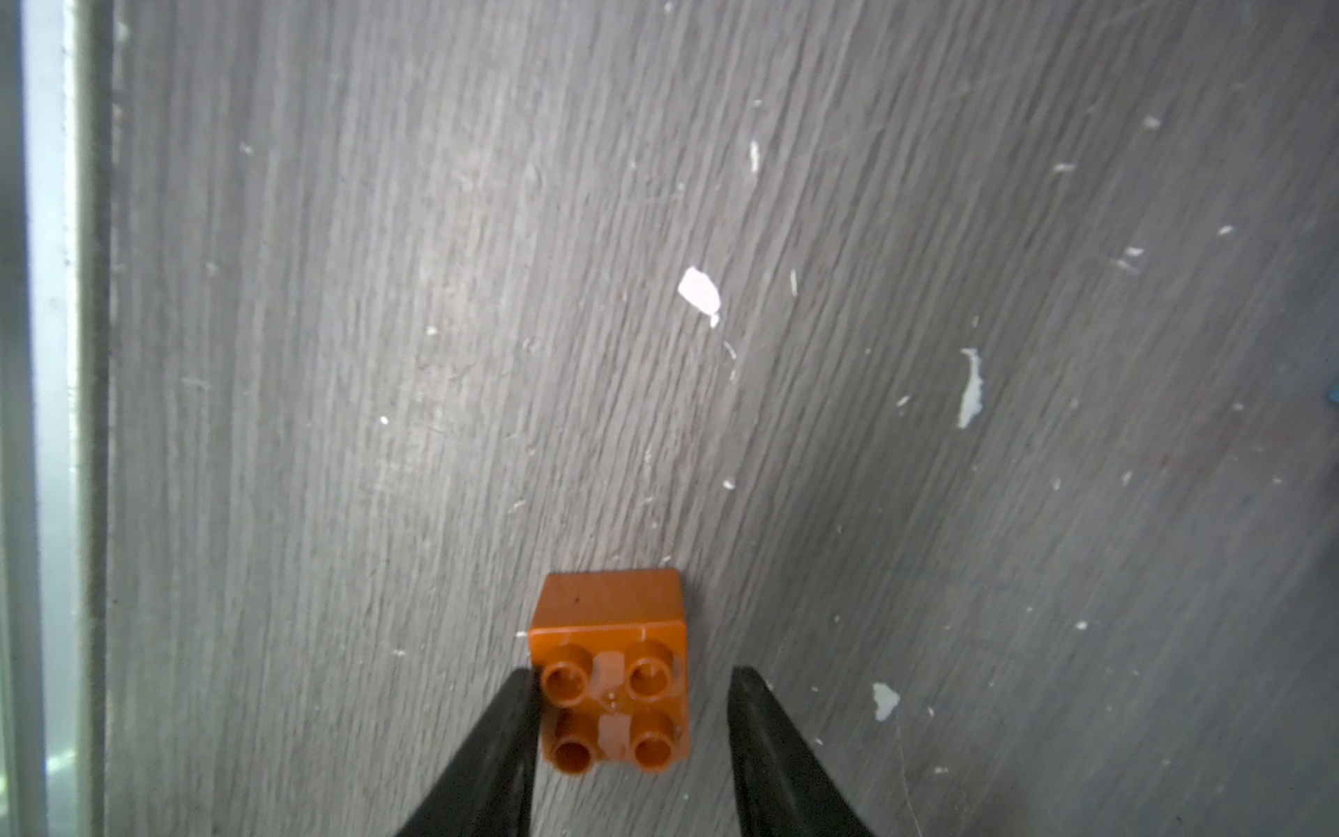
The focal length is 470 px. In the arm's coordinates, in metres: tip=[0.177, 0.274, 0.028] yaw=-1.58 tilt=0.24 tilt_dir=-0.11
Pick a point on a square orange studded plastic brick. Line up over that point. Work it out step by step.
Square orange studded plastic brick: pixel (607, 617)
Spot straight below the gripper: (653, 688)
Offset right in the image: about -0.009 m
Offset up in the image: about 0.015 m
Image right, in the arm's axes = (cos(yaw), sin(yaw)) = (cos(-1.58), sin(-1.58)) = (-0.009, -1.000)
Image up, in the arm's axes = (-sin(yaw), cos(yaw)) = (1.000, -0.009)
Move = offset right * image right + offset up * image up = -0.009 * (-0.009, -1.000) + 0.015 * (1.000, -0.009) = (0.015, 0.009) m
Goal = tip + move = (0.177, 0.274) + (0.015, 0.009) = (0.192, 0.283) m
Distance to move = sqrt(0.015^2 + 0.009^2) = 0.017 m
Lined up already (within 0.02 m)? 0.017 < 0.02, so yes
